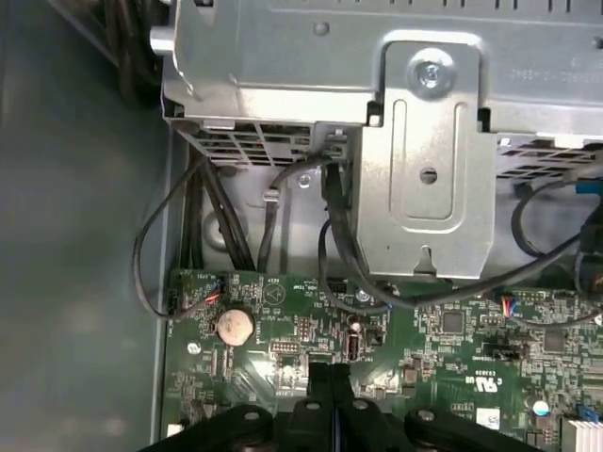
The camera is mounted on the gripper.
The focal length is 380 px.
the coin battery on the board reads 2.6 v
Tell me if the coin battery at <235, 326> is beyond 10 centimetres from the camera.
yes
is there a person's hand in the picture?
no, there's no hand in view.
What's the distance to the green motherboard at <452, 330> from the camera position? [centimetres]
21.1 centimetres
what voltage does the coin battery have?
2.6 v
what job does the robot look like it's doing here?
working on or taking apart electronics
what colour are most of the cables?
most of the cables are black.
